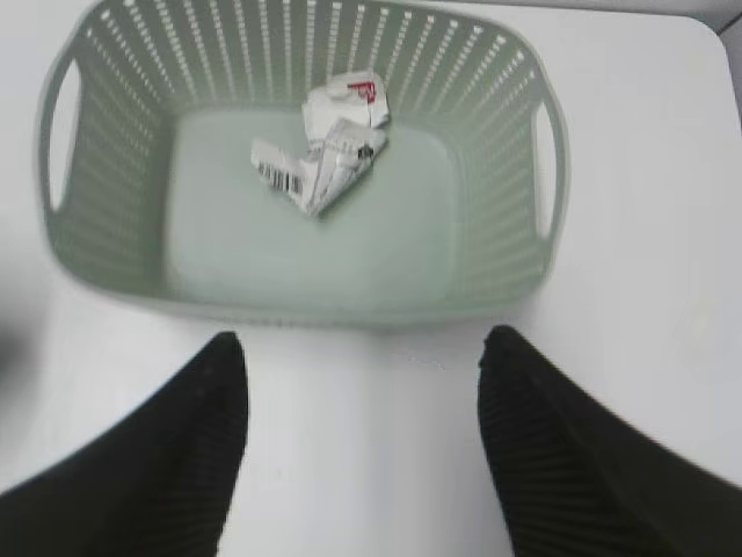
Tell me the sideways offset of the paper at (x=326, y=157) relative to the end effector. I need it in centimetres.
For the paper at (x=326, y=157): 1.8 cm left.
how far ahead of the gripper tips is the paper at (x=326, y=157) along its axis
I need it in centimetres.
Approximately 18.7 cm.
